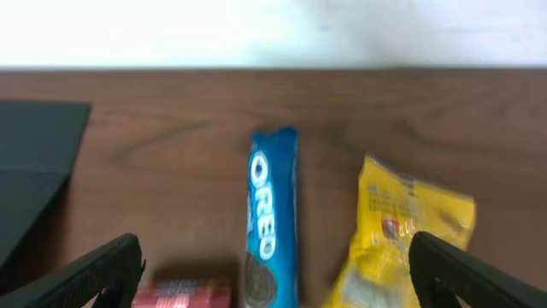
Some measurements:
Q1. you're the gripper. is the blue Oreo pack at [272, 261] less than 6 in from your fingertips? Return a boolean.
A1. True

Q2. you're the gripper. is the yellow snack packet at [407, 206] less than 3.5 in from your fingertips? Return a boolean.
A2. False

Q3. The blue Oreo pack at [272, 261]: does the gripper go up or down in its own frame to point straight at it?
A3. Down

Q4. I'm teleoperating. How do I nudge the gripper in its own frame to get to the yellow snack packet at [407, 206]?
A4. 4.6 in right / 2.8 in down / 5.1 in forward

